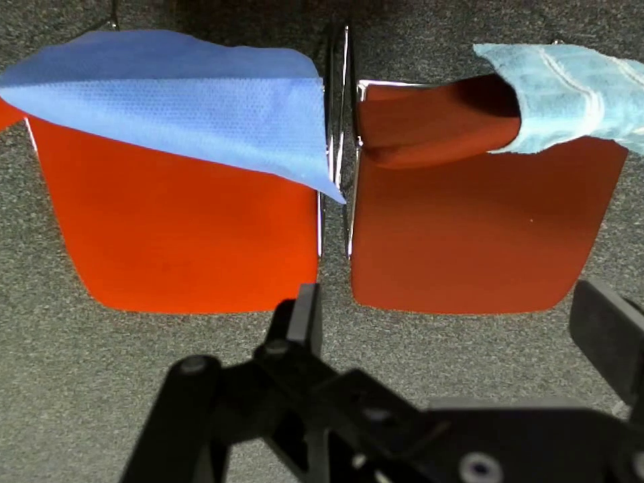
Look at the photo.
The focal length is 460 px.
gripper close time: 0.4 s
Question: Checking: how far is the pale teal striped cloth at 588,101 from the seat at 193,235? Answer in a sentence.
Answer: Taking depth into account, the pale teal striped cloth at 588,101 and the seat at 193,235 are 25.1 inches apart.

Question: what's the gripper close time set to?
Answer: The gripper close time is 0.4 s.

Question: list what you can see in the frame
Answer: A blue cloth, a pale teal striped cloth, a bright red panel and a darker rust-red one with thin metal frames, a speckled grey floor, and part of a black gripper.

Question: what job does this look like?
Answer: Probably picking up or moving cloths

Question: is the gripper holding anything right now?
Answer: No, the gripper's jaws look empty.

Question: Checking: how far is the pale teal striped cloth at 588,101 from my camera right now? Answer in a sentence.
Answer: The pale teal striped cloth at 588,101 is at a depth of 14.0 inches.

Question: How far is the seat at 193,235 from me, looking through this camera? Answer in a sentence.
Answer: Measured from the camera, the seat at 193,235 is 31.9 inches away.

